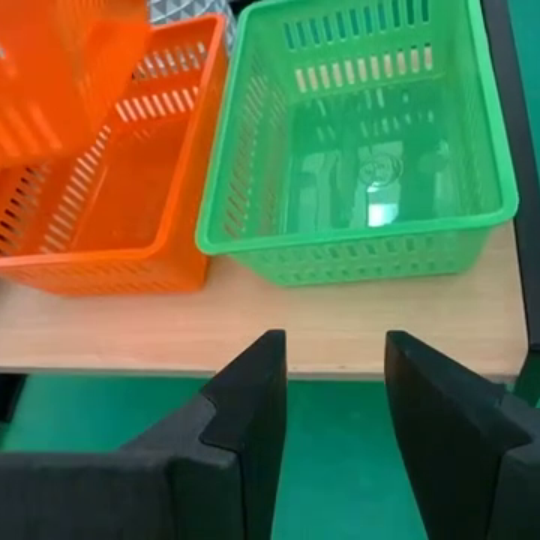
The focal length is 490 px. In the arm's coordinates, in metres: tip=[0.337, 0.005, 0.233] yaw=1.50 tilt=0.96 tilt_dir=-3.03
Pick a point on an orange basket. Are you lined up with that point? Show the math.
Orange basket: at (80, 230)
Going straight down, the gripper lands at: (409, 509)
Offset right in the image ~ -0.165 m
Offset up in the image ~ 0.137 m
Image right, in the arm's axes = (cos(yaw), sin(yaw)) = (cos(1.50), sin(1.50)) = (0.071, 0.997)
Image up, in the arm's axes = (-sin(yaw), cos(yaw)) = (-0.997, 0.071)
Move = offset right * image right + offset up * image up = -0.165 * (0.071, 0.997) + 0.137 * (-0.997, 0.071) = (-0.148, -0.155) m
New position = tip + move = (0.337, 0.005) + (-0.148, -0.155) = (0.189, -0.150) m
Length of the move = sqrt((-0.148)**2 + (-0.155)**2) = 0.214 m
Lined up (within 0.02 m)? 0.214 >= 0.02, so no
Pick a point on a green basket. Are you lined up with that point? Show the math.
Green basket: at (359, 192)
Going straight down, the gripper lands at: (409, 509)
Offset right in the image ~ 0.001 m
Offset up in the image ~ 0.126 m
Image right, in the arm's axes = (cos(yaw), sin(yaw)) = (cos(1.50), sin(1.50)) = (0.071, 0.997)
Image up, in the arm's axes = (-sin(yaw), cos(yaw)) = (-0.997, 0.071)
Move = offset right * image right + offset up * image up = 0.001 * (0.071, 0.997) + 0.126 * (-0.997, 0.071) = (-0.126, 0.010) m
New position = tip + move = (0.337, 0.005) + (-0.126, 0.010) = (0.211, 0.015) m
Length of the move = sqrt((-0.126)**2 + 0.010**2) = 0.126 m
Lined up (within 0.02 m)? 0.126 >= 0.02, so no
